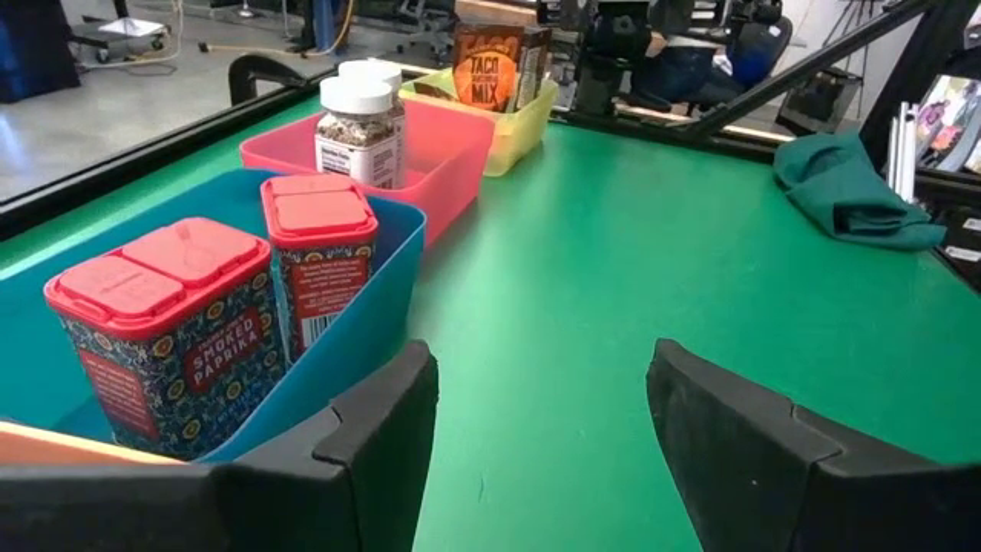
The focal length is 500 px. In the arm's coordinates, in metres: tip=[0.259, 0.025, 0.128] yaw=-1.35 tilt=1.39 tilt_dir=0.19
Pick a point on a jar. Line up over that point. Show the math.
Jar: pixel (356, 143)
Spot straight below the gripper: below the picture
Error right in the picture ≈ -0.099 m
Error up in the picture ≈ 0.246 m
Picture right, in the arm's axes = (cos(yaw), sin(yaw)) = (cos(-1.35), sin(-1.35)) = (0.219, -0.976)
Picture up, in the arm's axes = (-sin(yaw), cos(yaw)) = (0.976, 0.219)
Move = error right · picture right + error up · picture up = -0.099 · (0.219, -0.976) + 0.246 · (0.976, 0.219) = (0.218, 0.150) m
New position = tip + move = (0.259, 0.025) + (0.218, 0.150) = (0.477, 0.175) m
Distance to move = √(0.218² + 0.150²) = 0.265 m
Lined up to begin with (within 0.02 m)? 0.265 ≥ 0.02, so no
